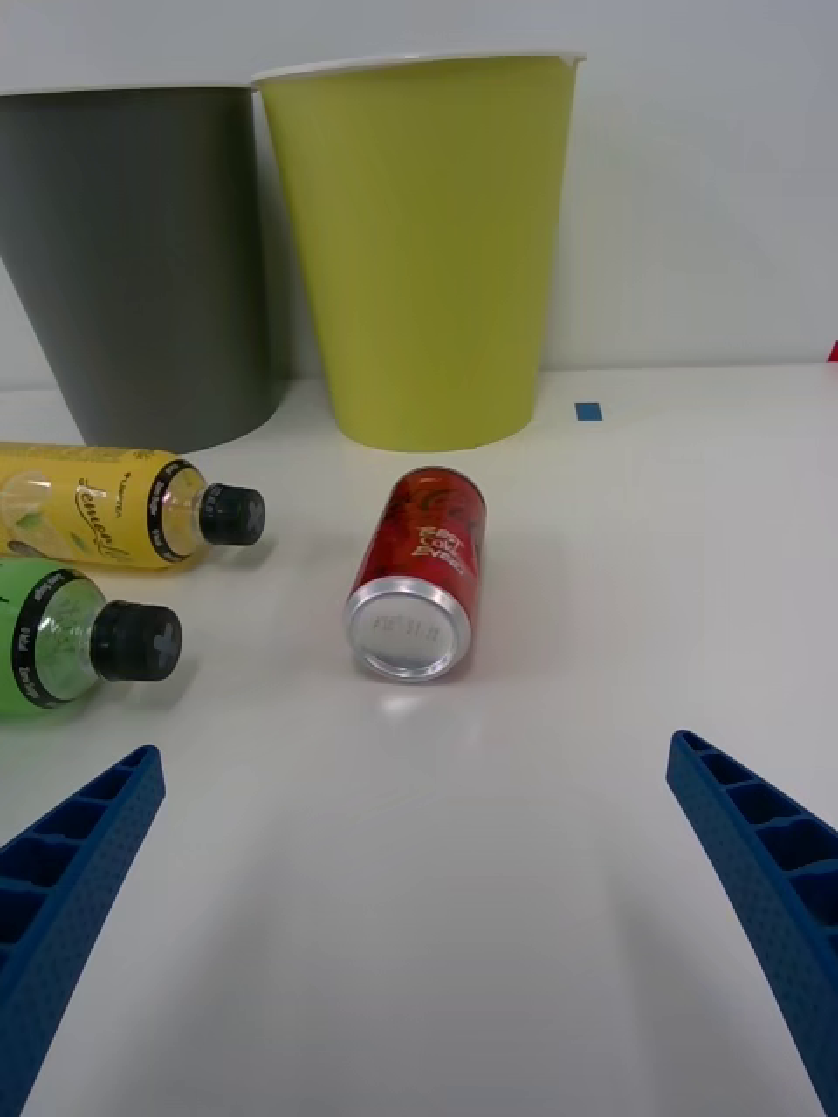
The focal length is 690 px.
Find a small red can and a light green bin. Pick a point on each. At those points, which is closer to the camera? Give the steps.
Small red can: pixel (416, 571), depth ≈ 26.7 cm
Light green bin: pixel (425, 238), depth ≈ 40.2 cm
Depths: 26.7 < 40.2
Answer: small red can
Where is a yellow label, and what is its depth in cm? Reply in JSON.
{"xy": [109, 508], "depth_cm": 34.0}
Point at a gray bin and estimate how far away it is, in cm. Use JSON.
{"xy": [142, 252], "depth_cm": 42.6}
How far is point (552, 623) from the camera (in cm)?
31.9
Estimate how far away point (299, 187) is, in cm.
41.4
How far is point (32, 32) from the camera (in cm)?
49.7
